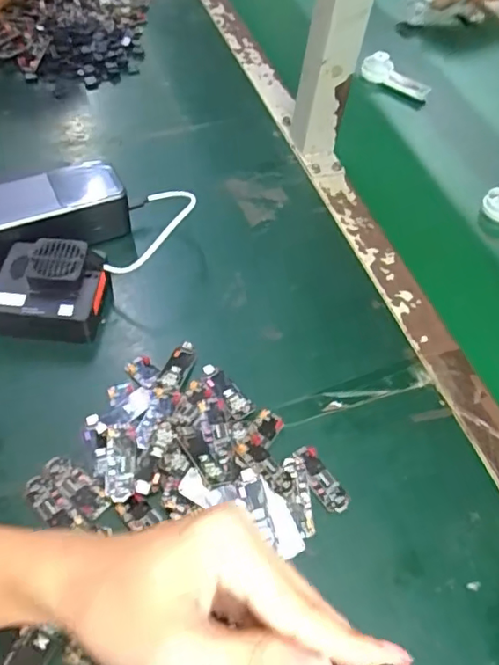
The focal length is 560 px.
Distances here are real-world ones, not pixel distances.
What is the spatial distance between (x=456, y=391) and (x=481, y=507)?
3.60 inches

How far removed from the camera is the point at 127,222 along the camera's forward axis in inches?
19.75

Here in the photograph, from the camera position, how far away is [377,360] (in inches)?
17.90

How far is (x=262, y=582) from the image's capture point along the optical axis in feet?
0.739

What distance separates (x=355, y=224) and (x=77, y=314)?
0.915ft

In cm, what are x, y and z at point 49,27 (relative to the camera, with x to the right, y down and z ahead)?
(-24.1, -36.8, 67.0)

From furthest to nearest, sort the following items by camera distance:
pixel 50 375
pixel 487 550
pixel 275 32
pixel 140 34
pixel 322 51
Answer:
pixel 275 32
pixel 140 34
pixel 322 51
pixel 50 375
pixel 487 550

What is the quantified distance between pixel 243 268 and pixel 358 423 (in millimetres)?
173

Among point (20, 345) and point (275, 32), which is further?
point (275, 32)

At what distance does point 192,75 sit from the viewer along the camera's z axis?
0.670 m

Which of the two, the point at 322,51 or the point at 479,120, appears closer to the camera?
the point at 322,51

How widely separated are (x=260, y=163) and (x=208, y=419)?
0.295 meters

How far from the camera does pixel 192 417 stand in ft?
1.333

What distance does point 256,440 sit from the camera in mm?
400

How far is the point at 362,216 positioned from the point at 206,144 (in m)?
0.183

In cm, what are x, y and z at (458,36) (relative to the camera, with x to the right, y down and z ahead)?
(32.1, -45.6, 85.3)

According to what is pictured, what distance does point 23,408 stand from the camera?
0.412 m

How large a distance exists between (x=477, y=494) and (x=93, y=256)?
1.112 ft

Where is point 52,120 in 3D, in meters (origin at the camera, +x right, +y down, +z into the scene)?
(-0.216, -0.232, 0.609)

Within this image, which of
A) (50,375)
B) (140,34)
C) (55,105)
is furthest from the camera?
(140,34)

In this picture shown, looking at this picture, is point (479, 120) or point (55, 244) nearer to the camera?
point (55, 244)

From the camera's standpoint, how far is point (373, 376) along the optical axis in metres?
0.446

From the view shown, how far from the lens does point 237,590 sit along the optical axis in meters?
0.225
